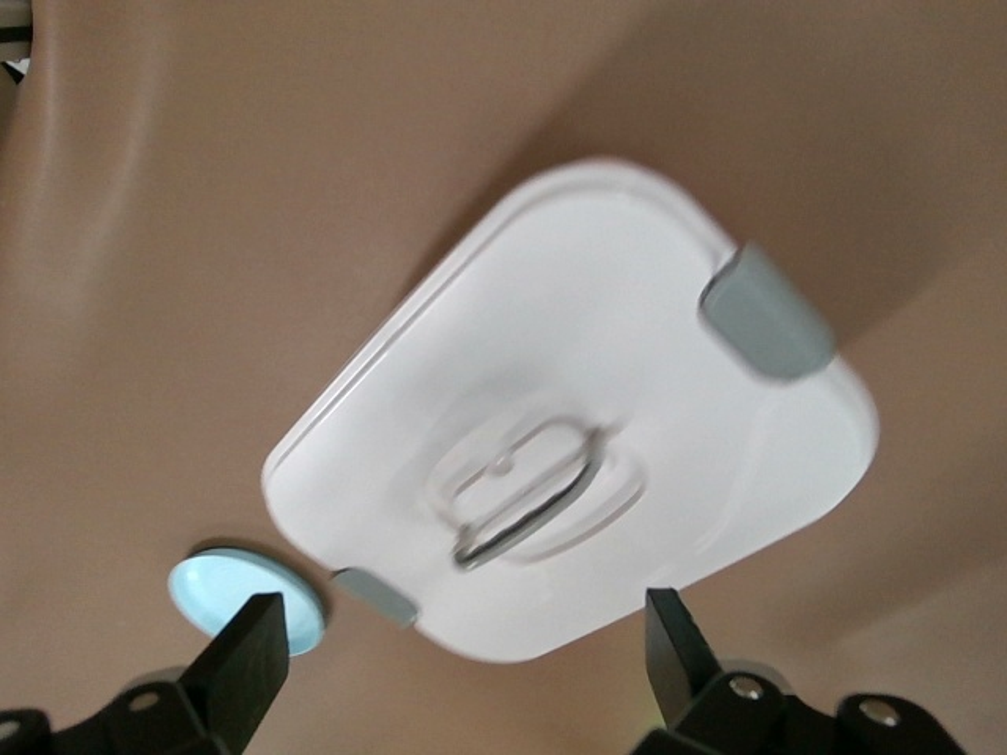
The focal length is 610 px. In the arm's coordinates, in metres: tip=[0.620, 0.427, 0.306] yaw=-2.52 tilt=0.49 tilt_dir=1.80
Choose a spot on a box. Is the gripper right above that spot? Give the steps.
Box: pixel (582, 409)
Going straight down, the gripper lands at: (545, 331)
Gap right in the image: about 0.020 m
Gap up in the image: about -0.045 m
Image right, in the arm's axes = (cos(yaw), sin(yaw)) = (cos(-2.52), sin(-2.52)) = (-0.813, -0.582)
Image up, in the arm's axes = (-sin(yaw), cos(yaw)) = (0.582, -0.813)
Move = gap right * image right + gap up * image up = 0.020 * (-0.813, -0.582) + (-0.045) * (0.582, -0.813) = (-0.042, 0.025) m
Goal = tip + move = (0.620, 0.427) + (-0.042, 0.025) = (0.578, 0.452) m
Distance to move = sqrt((-0.042)^2 + 0.025^2) = 0.049 m
Lined up (within 0.02 m)? 0.049 >= 0.02, so no
